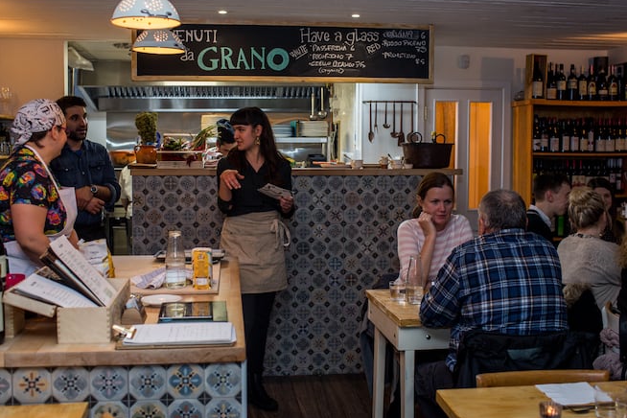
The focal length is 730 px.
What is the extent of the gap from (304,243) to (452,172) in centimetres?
119

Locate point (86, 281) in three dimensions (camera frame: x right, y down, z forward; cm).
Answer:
(-71, 23, 228)

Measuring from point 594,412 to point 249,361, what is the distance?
104 inches

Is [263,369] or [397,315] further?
[263,369]

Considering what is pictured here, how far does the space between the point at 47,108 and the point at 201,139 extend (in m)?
3.51

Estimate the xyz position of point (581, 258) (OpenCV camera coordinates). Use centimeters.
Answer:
(136, 25, 374)

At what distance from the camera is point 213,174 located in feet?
16.5

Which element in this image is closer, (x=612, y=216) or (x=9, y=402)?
(x=9, y=402)

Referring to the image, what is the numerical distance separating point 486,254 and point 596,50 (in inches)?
213

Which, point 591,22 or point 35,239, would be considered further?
point 591,22

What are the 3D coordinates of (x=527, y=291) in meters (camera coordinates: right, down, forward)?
(0.82, 0.32, 2.80)

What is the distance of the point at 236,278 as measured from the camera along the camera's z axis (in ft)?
11.0

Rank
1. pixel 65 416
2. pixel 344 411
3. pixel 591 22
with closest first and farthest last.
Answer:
pixel 65 416 → pixel 344 411 → pixel 591 22

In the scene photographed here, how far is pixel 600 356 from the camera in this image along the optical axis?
11.4 feet

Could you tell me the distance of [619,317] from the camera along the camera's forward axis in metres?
3.27

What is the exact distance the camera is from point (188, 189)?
506cm

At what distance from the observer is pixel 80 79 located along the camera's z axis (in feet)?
32.1

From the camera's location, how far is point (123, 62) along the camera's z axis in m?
10.0

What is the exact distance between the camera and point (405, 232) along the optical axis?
13.0 feet

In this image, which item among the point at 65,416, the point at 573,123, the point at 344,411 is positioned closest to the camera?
the point at 65,416

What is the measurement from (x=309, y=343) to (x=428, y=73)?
250 centimetres

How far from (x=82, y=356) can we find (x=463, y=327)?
149 centimetres

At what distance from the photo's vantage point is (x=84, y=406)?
1.99 m
